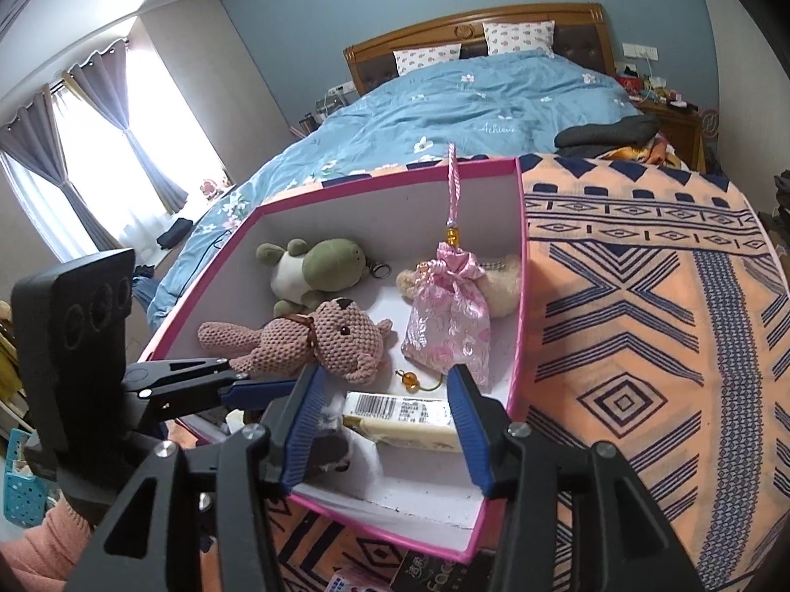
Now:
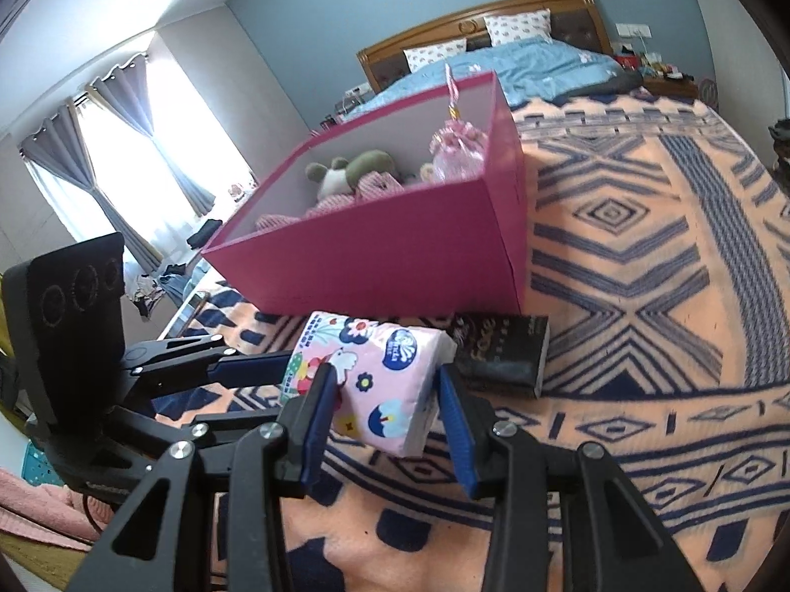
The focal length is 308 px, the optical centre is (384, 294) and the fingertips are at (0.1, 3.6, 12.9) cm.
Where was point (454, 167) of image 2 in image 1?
[441, 320]
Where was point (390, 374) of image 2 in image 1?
out of view
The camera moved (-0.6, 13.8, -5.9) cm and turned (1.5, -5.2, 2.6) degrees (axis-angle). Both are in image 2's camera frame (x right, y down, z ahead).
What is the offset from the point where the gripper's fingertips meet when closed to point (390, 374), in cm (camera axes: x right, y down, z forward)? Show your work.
Match in image 1: out of view, so can't triangulate
Depth by eye ≈ 11.3 cm
Right of the camera = (x - centre x) × depth / focal length = (390 - 384) × 11.3 / 308 = 0.2 cm
Down from the camera = (y - centre y) × depth / focal length = (374 - 294) × 11.3 / 308 = 2.9 cm
Offset = (right, down, depth) - fingertips = (0.2, 2.9, 11.3) - (0.1, 3.6, 12.9) = (0.1, -0.7, -1.6) cm
Between the fingers? maybe
